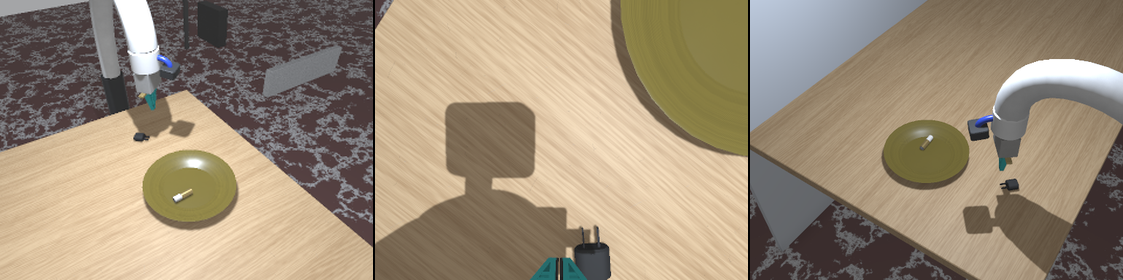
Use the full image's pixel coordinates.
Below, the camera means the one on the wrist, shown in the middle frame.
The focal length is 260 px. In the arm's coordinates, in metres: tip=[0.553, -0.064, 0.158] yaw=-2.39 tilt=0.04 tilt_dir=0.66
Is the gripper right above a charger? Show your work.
Charger: pixel (593, 259)
Where the gripper would land: (565, 207)
Gap right in the picture ~ 0.025 m
Gap up in the picture ~ -0.038 m
Picture right, in the arm's axes = (cos(yaw), sin(yaw)) = (cos(-2.39), sin(-2.39)) = (-0.731, -0.683)
Picture up, in the arm's axes = (-sin(yaw), cos(yaw)) = (0.683, -0.731)
Move = gap right * picture right + gap up * picture up = 0.025 * (-0.731, -0.683) + (-0.038) * (0.683, -0.731) = (-0.044, 0.011) m
New position = tip + move = (0.553, -0.064) + (-0.044, 0.011) = (0.509, -0.053) m
Length of the move = sqrt((-0.044)**2 + 0.011**2) = 0.045 m
Lined up (within 0.02 m)? 0.045 >= 0.02, so no
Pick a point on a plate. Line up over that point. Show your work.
Plate: pixel (730, 58)
Where the gripper would land: (565, 207)
Gap right in the picture ~ 0.126 m
Gap up in the picture ~ 0.123 m
Picture right, in the arm's axes = (cos(yaw), sin(yaw)) = (cos(-2.39), sin(-2.39)) = (-0.731, -0.683)
Picture up, in the arm's axes = (-sin(yaw), cos(yaw)) = (0.683, -0.731)
Move = gap right * picture right + gap up * picture up = 0.126 * (-0.731, -0.683) + 0.123 * (0.683, -0.731) = (-0.008, -0.176) m
New position = tip + move = (0.553, -0.064) + (-0.008, -0.176) = (0.545, -0.240) m
Length of the move = sqrt((-0.008)**2 + (-0.176)**2) = 0.176 m
Lined up before the move (within 0.02 m)? 0.176 >= 0.02, so no
